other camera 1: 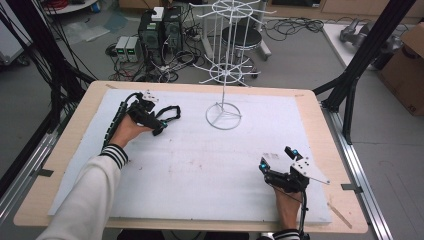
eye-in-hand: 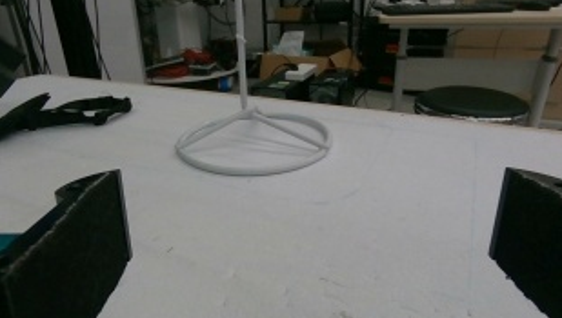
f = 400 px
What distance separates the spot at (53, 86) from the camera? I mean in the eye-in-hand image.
Close to 0.58 m.

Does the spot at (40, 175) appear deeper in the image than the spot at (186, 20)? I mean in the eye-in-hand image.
nope

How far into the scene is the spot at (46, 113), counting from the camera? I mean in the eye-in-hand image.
It's 0.40 m away.

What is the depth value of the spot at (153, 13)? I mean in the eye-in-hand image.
Its depth is about 2.60 m.

